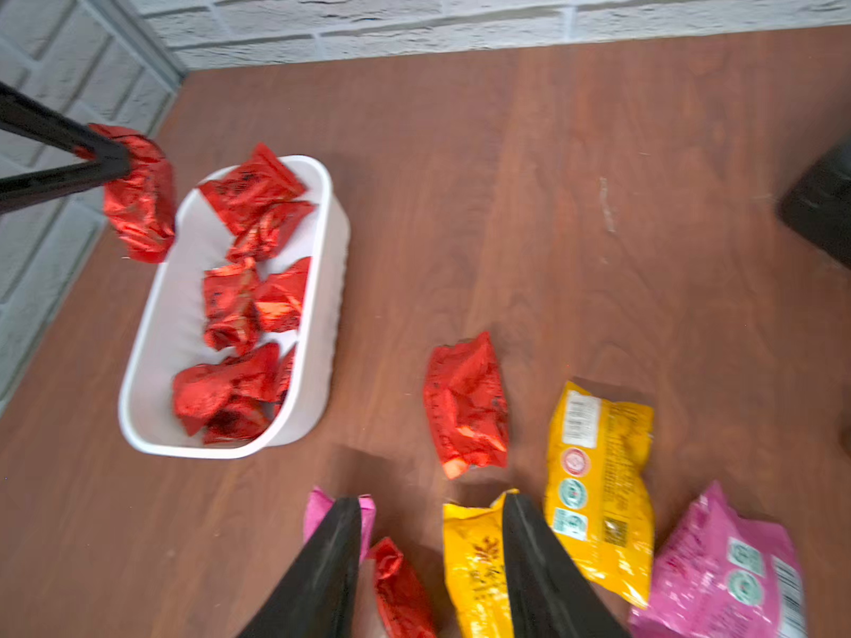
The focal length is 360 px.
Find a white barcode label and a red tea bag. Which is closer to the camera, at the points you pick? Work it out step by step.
White barcode label: at (583, 406), depth ≈ 23.4 cm
Red tea bag: at (462, 393), depth ≈ 25.9 cm
Compare the depths: 23.4 < 25.9
Closer to the camera: white barcode label
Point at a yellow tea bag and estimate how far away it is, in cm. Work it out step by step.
Position in the image: (601, 433)
Edge pixels: (546, 492), (648, 497)
Span in pixels = √((648 - 546)² + (497 - 492)²) = 102 px
Physical span ≈ 5.6 cm
Distance from the camera = focal length × physical span / span in pixels = 360 × 5.6 / 102 = 19.8 cm
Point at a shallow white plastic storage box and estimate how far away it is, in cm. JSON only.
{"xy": [168, 349], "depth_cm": 31.8}
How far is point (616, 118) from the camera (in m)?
0.33
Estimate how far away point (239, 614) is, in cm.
27.0
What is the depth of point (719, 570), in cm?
18.3
